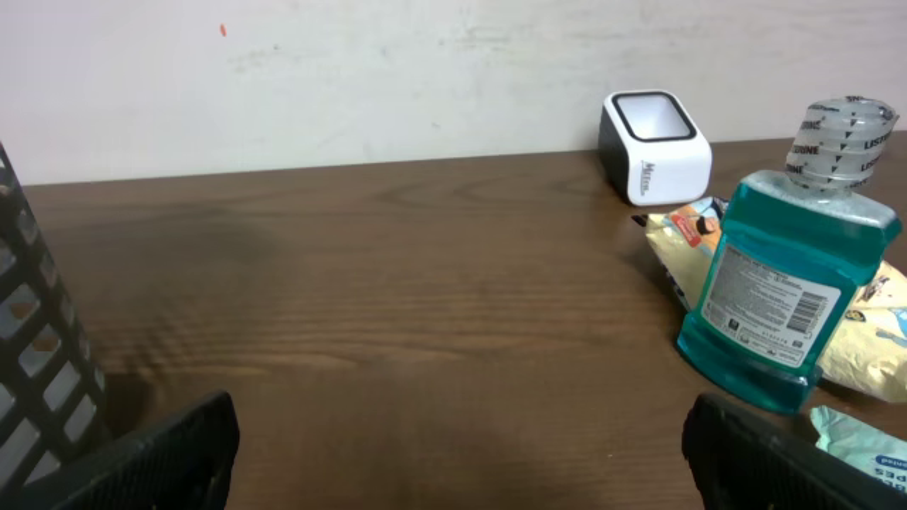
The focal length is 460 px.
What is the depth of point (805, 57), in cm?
57.1
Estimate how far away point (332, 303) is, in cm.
36.9
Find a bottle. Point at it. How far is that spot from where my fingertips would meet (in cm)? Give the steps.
Where the fingertips would meet: pixel (452, 418), depth ≈ 9.5 cm
Bottle: pixel (808, 233), depth ≈ 22.2 cm
Forward = object depth - fingertip depth = 22.2 - 9.5 = 12.7 cm
Right of the fingertips ≈ 17.2 cm
Down from the fingertips ≈ -4.5 cm
Straight-line distance = sqrt(forward^2 + right^2 + down^2) = sqrt(12.7^2 + 17.2^2 + (-4.5)^2) = 21.8 cm
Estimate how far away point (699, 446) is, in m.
0.091
